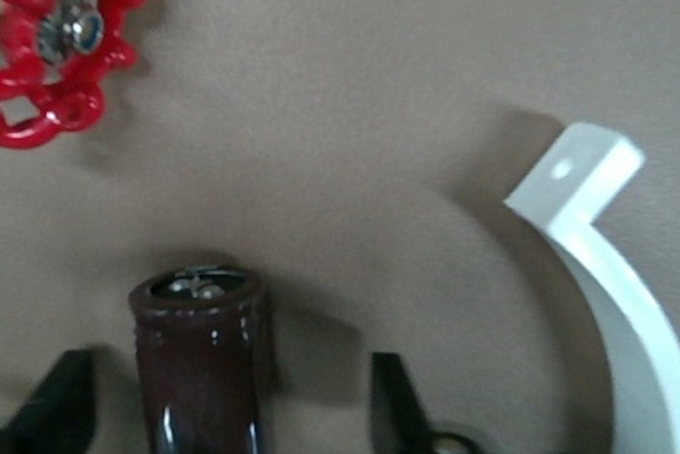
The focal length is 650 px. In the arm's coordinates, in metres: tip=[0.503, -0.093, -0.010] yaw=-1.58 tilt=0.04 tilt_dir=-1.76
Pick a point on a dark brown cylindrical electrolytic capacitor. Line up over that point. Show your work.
Dark brown cylindrical electrolytic capacitor: at (208, 391)
Spot straight below the gripper: (230, 402)
Gap right in the image ~ -0.003 m
Gap up in the image ~ 0.019 m
Image right, in the arm's axes = (cos(yaw), sin(yaw)) = (cos(-1.58), sin(-1.58)) = (-0.009, -1.000)
Image up, in the arm's axes = (-sin(yaw), cos(yaw)) = (1.000, -0.009)
Move = gap right * image right + gap up * image up = -0.003 * (-0.009, -1.000) + 0.019 * (1.000, -0.009) = (0.019, 0.003) m
New position = tip + move = (0.503, -0.093) + (0.019, 0.003) = (0.522, -0.090) m
Length of the move = sqrt(0.019**2 + 0.003**2) = 0.019 m
Lined up before moving (within 0.02 m)? 0.019 < 0.02, so yes
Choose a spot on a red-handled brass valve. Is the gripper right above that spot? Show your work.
Red-handled brass valve: at (2, 2)
Spot straight below the gripper: (230, 402)
Gap right in the image ~ -0.033 m
Gap up in the image ~ 0.094 m
Image right, in the arm's axes = (cos(yaw), sin(yaw)) = (cos(-1.58), sin(-1.58)) = (-0.009, -1.000)
Image up, in the arm's axes = (-sin(yaw), cos(yaw)) = (1.000, -0.009)
Move = gap right * image right + gap up * image up = -0.033 * (-0.009, -1.000) + 0.094 * (1.000, -0.009) = (0.094, 0.032) m
New position = tip + move = (0.503, -0.093) + (0.094, 0.032) = (0.597, -0.061) m
Length of the move = sqrt(0.094**2 + 0.032**2) = 0.099 m
Lined up (within 0.02 m)? 0.099 >= 0.02, so no
